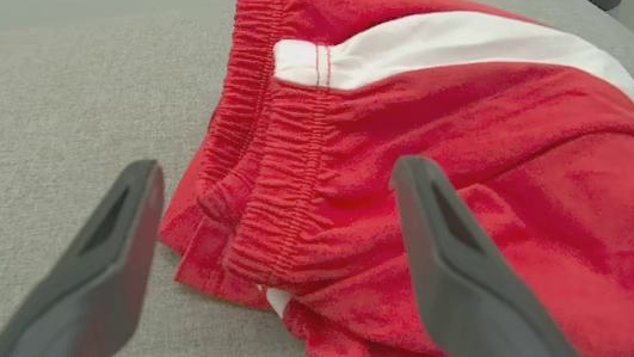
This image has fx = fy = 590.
Determine the additional camera distance of pixel (241, 263) over pixel (117, 300). I need it in inches.
3.5 inches
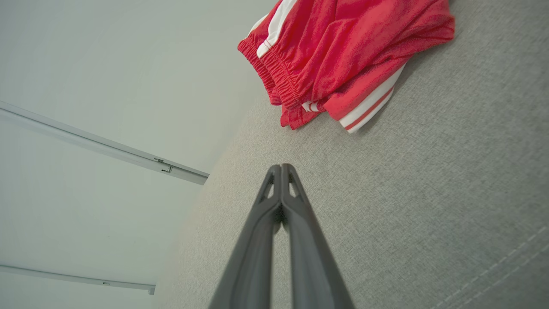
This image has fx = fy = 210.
Determine the additional camera distance of pixel (377, 276) over pixel (472, 171). I need it in inches.
0.9 inches
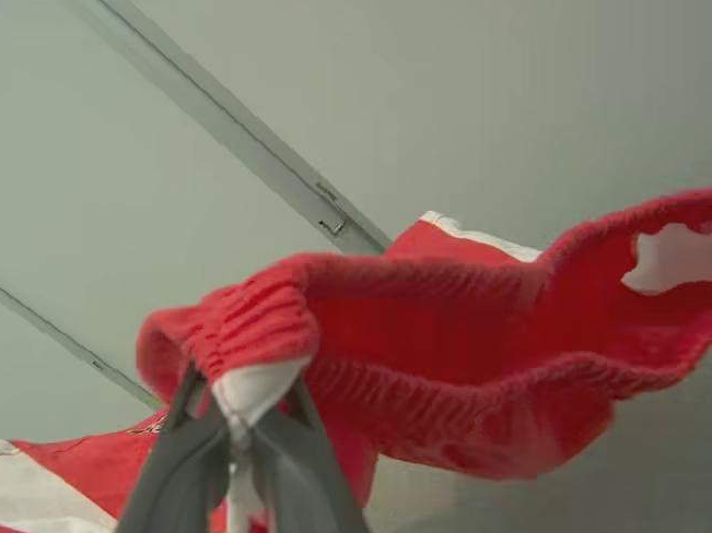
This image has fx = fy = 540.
Determine the additional camera distance of pixel (366, 152) over pixel (685, 423). I need it in inches.
10.1 inches
